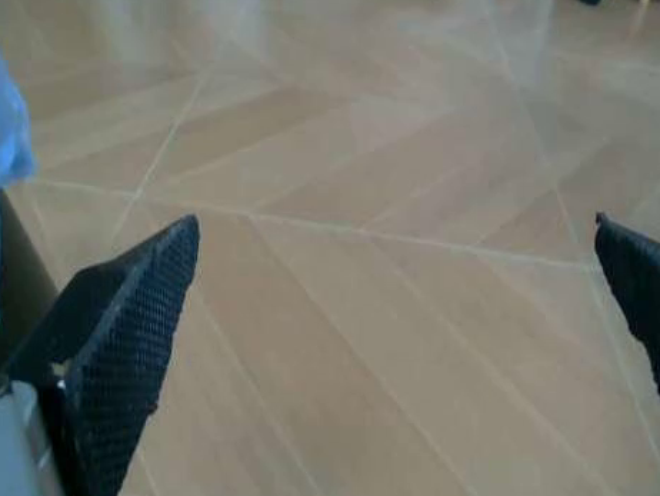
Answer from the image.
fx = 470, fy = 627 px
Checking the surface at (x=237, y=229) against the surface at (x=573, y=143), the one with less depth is the surface at (x=237, y=229).
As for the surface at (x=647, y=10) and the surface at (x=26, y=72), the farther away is the surface at (x=647, y=10).
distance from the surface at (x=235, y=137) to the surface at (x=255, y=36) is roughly 42.8cm
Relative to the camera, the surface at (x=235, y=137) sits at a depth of 98.1cm.
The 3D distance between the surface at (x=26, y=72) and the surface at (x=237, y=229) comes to 67.7cm.
